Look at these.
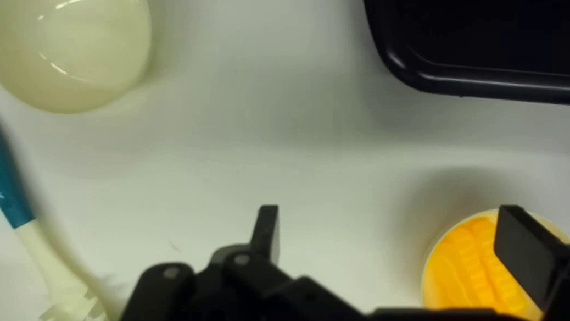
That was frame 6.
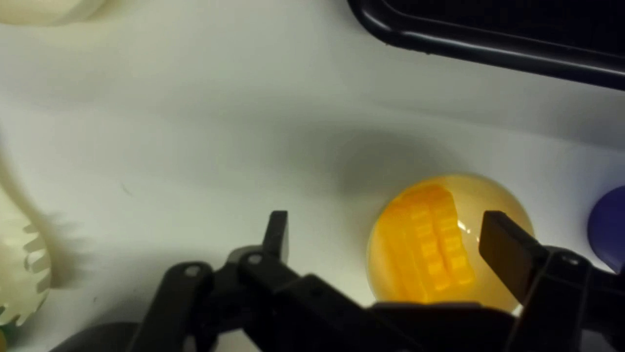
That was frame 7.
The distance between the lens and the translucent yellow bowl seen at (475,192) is 19 centimetres.
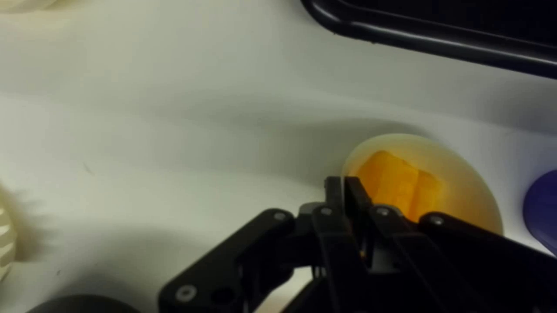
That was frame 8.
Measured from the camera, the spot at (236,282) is 9 centimetres away.
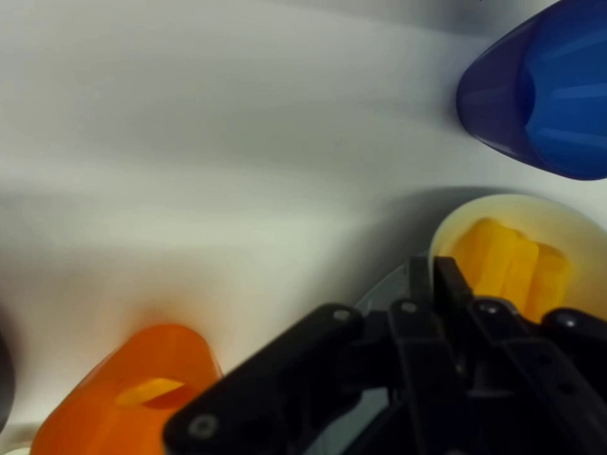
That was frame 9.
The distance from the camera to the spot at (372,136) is 26 centimetres.
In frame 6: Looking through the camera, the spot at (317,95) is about 23 centimetres away.
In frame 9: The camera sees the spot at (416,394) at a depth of 8 centimetres.
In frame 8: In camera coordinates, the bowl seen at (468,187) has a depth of 18 centimetres.
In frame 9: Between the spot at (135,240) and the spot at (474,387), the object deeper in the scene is the spot at (135,240).
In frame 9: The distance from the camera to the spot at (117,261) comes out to 25 centimetres.
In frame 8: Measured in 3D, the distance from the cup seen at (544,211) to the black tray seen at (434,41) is 11 centimetres.
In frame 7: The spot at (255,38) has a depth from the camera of 20 centimetres.
